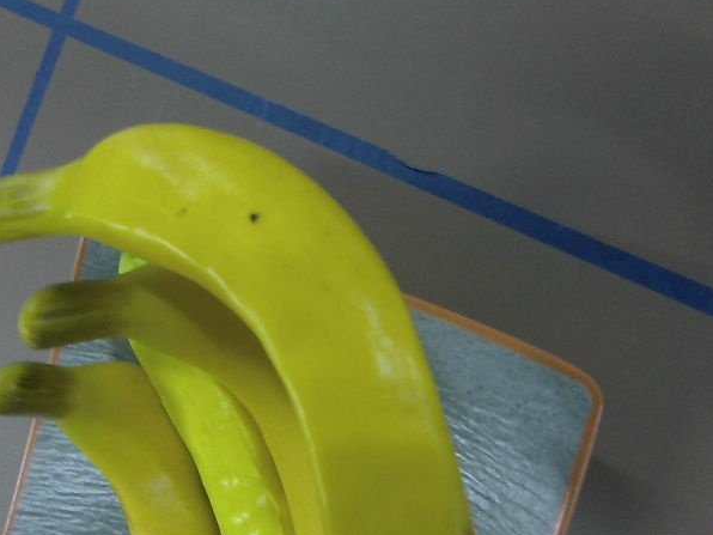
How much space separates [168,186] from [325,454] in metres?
0.08

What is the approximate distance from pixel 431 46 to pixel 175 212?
0.548ft

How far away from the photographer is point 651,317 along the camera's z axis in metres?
0.23

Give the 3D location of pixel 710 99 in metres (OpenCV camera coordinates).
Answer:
(0.143, -0.068, 0.224)

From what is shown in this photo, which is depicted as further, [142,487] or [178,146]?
[142,487]

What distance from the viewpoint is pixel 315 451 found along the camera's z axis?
0.12 meters

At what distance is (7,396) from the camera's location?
0.18 m

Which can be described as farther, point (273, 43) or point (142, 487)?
point (273, 43)

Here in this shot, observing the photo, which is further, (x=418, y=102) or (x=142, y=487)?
(x=418, y=102)

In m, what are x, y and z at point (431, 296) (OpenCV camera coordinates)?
(0.034, 0.013, 0.254)

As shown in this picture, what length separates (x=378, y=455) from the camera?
0.12 m

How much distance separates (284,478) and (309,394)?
96mm

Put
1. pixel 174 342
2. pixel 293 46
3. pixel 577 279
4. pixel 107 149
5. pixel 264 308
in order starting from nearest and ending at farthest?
pixel 264 308, pixel 107 149, pixel 174 342, pixel 577 279, pixel 293 46

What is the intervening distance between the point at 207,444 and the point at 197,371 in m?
0.03

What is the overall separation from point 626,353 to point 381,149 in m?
0.14

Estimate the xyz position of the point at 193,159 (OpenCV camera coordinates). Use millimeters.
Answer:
(-41, -27, 140)

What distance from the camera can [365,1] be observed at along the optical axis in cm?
26.5

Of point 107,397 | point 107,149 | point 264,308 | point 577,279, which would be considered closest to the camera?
point 264,308

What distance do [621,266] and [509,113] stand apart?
0.269ft

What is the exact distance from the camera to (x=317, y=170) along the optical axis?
0.27 meters

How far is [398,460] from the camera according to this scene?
116mm

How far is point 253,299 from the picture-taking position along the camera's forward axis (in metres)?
0.13

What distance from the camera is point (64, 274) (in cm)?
31.0
